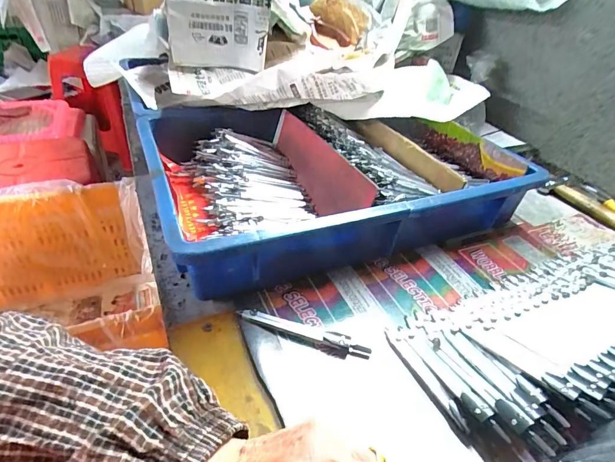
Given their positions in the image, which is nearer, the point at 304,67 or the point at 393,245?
the point at 393,245

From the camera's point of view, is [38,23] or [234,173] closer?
[234,173]

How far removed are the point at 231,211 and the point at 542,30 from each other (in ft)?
1.834

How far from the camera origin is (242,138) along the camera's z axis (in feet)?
1.695

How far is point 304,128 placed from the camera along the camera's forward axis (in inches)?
19.44

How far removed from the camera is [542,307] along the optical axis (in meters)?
0.336

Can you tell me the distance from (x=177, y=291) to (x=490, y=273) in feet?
1.070

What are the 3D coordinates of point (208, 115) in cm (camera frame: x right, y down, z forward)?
(-13.7, -15.9, 51.6)

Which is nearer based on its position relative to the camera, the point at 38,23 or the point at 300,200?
the point at 300,200

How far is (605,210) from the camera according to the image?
1.605 feet

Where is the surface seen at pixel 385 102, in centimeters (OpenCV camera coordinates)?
(10.6, -17.5, 50.8)

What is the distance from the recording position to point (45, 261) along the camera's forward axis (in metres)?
0.719

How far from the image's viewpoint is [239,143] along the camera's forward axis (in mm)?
500

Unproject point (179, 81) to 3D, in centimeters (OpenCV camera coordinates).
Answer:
(-18.4, -21.5, 53.7)

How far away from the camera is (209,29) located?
52.4cm

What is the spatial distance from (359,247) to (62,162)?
0.796 metres

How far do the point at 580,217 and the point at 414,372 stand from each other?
1.209 feet

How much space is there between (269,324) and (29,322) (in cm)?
17.5

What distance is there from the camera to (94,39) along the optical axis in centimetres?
199.9

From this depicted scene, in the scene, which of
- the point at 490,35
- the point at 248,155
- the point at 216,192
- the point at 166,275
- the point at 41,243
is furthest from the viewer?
the point at 41,243

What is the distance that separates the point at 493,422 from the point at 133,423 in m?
0.226

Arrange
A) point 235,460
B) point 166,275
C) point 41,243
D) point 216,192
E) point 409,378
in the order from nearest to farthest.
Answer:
point 235,460 → point 409,378 → point 166,275 → point 216,192 → point 41,243

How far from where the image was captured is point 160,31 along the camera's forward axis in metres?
0.660
